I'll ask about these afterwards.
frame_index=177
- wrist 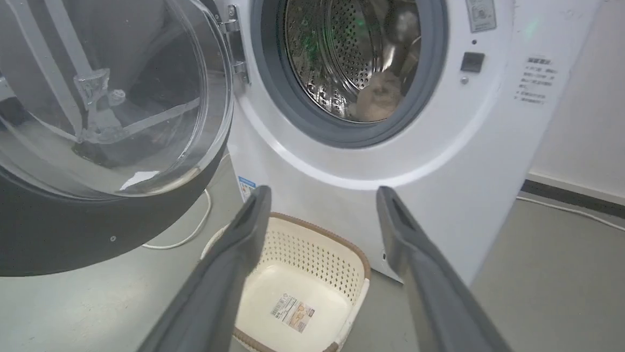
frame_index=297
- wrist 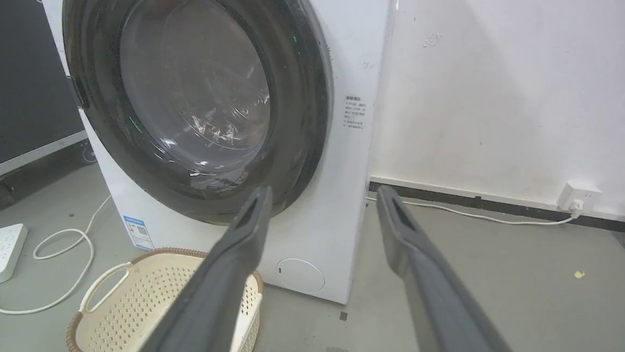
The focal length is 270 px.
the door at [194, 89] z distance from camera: 488 millimetres
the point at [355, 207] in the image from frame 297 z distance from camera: 458 millimetres
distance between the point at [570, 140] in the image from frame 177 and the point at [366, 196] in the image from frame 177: 658 millimetres
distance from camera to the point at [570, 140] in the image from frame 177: 692 millimetres
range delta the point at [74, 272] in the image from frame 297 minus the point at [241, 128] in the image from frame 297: 200 millimetres
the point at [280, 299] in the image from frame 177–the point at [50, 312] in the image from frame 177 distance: 547 millimetres
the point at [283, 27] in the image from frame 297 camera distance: 312 millimetres
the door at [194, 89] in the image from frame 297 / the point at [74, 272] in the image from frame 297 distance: 634 millimetres
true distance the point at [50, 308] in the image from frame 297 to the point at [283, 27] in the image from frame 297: 822 millimetres
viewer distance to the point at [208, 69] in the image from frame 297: 460 millimetres
